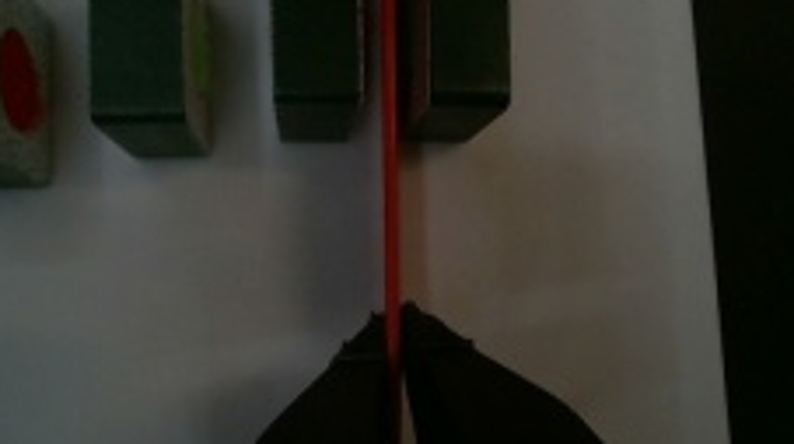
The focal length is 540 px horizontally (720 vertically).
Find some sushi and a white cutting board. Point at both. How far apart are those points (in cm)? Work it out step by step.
Sushi: pixel (313, 19), depth ≈ 11.3 cm
White cutting board: pixel (145, 368), depth ≈ 14.5 cm
Gap in the image plane ≈ 7.8 cm
Depth gap = 14.5 - 11.3 = 3.2 cm
Total distance = sqrt(gap in the image plane^2 + depth gap^2) = sqrt(7.8^2 + 3.2^2) = 8.4 cm
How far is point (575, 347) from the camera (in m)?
0.15
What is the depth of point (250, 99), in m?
0.15
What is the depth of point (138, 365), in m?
0.14
